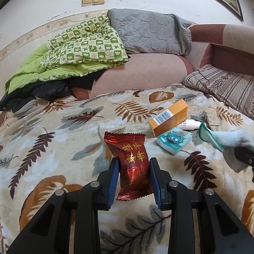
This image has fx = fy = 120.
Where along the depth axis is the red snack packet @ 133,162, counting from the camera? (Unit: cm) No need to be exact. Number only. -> 11
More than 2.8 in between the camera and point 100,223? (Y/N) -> Y
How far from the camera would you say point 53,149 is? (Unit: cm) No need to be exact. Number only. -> 25
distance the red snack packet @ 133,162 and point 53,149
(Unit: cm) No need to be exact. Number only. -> 24
